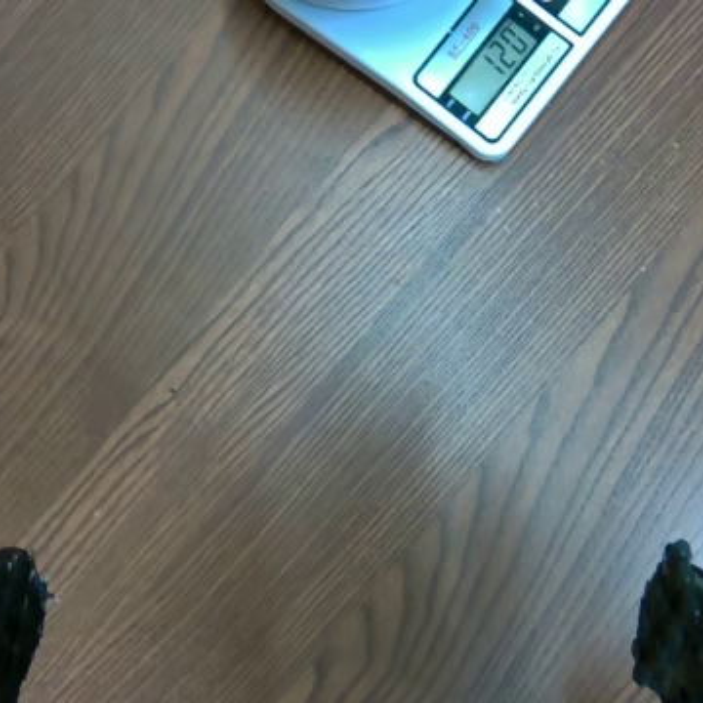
What's the horizontal offset of the scale at (475,59) from the tool tip in this view? [mm] right 68 millimeters
Please tell me how far I should go up or down in the gripper frame to center on the scale at (475,59). [mm] up 65 millimeters
